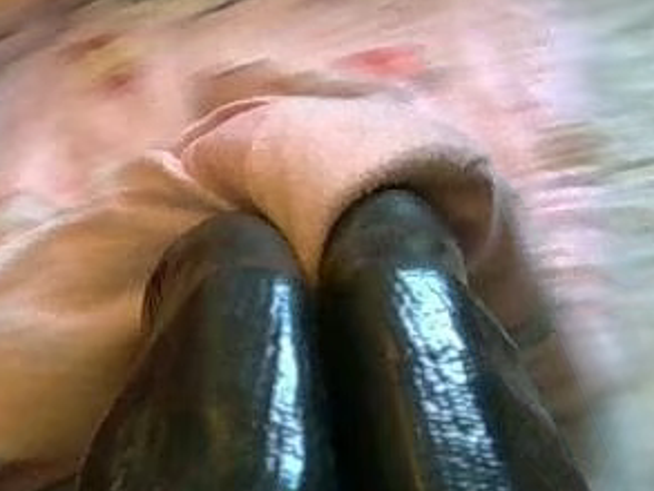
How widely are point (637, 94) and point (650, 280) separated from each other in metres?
0.306

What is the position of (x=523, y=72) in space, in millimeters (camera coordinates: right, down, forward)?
(187, -167, 889)

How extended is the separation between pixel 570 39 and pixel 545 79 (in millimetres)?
106

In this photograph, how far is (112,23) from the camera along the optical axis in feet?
3.154

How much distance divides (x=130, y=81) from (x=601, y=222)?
44.9 cm

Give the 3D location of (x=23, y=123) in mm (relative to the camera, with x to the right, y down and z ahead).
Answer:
(-277, -110, 798)

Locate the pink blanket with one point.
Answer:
[338, 146]

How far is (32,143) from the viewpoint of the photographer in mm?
774

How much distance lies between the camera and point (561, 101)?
33.30 inches

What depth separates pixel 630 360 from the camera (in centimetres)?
59.9

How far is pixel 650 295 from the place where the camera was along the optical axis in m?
0.656

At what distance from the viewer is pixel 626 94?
35.92 inches

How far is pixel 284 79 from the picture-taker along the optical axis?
0.873 metres

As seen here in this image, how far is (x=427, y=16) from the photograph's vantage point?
987 millimetres
